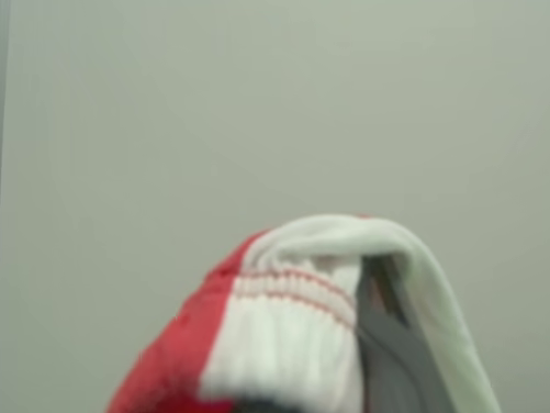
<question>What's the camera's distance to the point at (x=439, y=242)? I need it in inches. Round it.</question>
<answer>30 inches from the camera.</answer>
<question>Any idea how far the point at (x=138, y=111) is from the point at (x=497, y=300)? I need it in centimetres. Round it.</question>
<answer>Roughly 63 centimetres.</answer>
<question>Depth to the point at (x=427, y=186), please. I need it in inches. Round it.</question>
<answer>29 inches, roughly.</answer>
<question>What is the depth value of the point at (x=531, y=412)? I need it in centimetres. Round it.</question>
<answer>94 centimetres, roughly.</answer>
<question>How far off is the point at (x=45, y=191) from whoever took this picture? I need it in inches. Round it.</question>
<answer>It's roughly 21 inches from the lens.</answer>
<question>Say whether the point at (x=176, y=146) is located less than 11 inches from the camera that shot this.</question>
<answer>No.</answer>
